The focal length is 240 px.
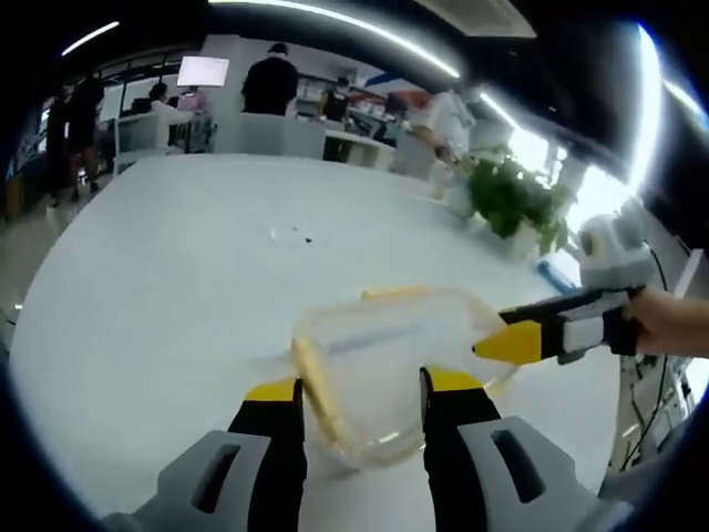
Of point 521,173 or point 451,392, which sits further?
point 521,173

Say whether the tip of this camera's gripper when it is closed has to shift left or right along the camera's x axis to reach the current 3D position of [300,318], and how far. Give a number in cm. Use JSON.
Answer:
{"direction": "left", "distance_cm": 5.9}

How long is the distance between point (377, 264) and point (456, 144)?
4.109 ft

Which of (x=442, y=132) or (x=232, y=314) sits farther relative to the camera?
(x=442, y=132)

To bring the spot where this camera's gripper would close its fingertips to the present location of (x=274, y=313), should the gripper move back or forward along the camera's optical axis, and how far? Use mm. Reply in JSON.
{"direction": "forward", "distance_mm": 97}

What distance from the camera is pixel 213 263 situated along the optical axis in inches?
9.75

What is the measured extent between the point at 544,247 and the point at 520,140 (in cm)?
512.0

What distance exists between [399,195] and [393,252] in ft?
1.319

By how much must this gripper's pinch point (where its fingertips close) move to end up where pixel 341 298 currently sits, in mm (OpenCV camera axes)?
(-21, -13, 145)

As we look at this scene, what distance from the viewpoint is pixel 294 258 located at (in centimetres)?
30.4

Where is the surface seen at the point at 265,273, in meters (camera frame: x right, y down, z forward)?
(-0.115, 0.009, 0.264)

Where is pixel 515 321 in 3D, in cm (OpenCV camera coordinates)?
(15.3, 5.6, 19.3)

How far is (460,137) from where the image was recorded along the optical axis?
119.5 cm

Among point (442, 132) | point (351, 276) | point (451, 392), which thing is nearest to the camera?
point (451, 392)

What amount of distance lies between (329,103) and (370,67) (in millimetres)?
1742

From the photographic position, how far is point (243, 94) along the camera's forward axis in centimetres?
145.4

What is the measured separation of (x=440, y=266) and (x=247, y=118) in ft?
2.666

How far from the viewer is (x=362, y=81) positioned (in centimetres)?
385.4

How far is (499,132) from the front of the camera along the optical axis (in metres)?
4.081

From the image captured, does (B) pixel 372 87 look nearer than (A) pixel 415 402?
No

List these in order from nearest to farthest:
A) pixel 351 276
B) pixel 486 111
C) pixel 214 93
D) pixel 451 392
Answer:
pixel 451 392 → pixel 351 276 → pixel 214 93 → pixel 486 111

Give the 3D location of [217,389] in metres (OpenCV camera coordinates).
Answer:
(-0.112, 0.096, 0.139)

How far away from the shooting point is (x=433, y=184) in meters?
0.823

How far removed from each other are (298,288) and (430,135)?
1228mm

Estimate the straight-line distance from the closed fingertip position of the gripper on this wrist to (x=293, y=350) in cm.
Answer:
8.2

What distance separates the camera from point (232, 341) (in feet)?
0.586

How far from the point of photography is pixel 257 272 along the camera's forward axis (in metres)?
0.262
